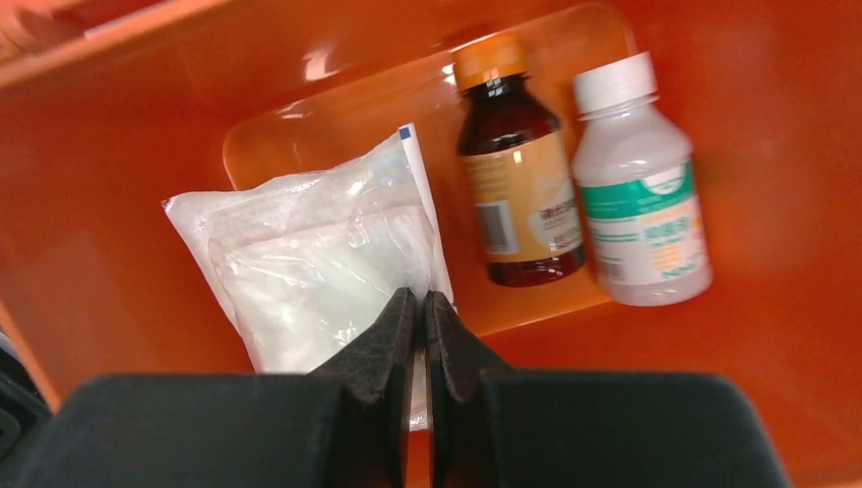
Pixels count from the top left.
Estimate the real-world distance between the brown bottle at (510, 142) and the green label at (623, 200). 0.050 m
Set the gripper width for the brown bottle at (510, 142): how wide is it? 0.039 m
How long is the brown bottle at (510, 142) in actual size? 0.099 m
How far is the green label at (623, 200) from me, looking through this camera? 0.173 m
